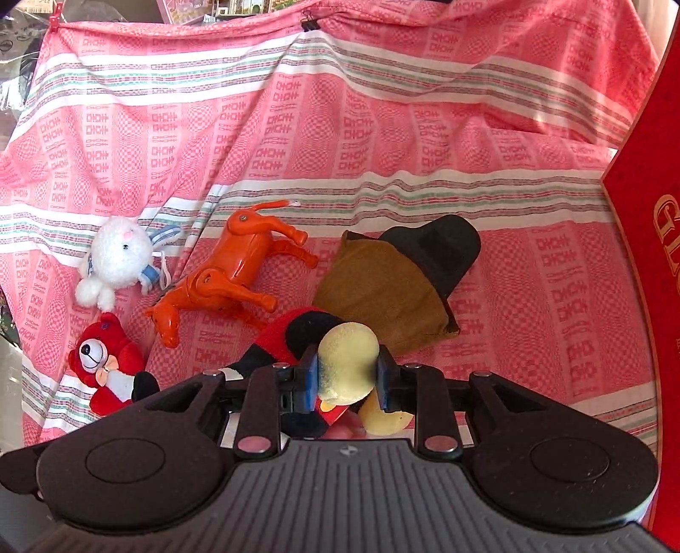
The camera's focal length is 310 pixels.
In camera coordinates, the point at (138, 330) has a depth of 30 cm.
The point at (116, 64) lies at roughly 26 cm from the camera.
The point at (420, 210) lies at roughly 31 cm from the camera.
A string stretched from the point at (138, 330) to the point at (162, 387) would measure 9 cm.
Comparing the point at (116, 107) with the point at (483, 290), the nearer to the camera is the point at (483, 290).
From the viewpoint, the point at (82, 231) is farther than the point at (162, 387) by approximately 8 cm.
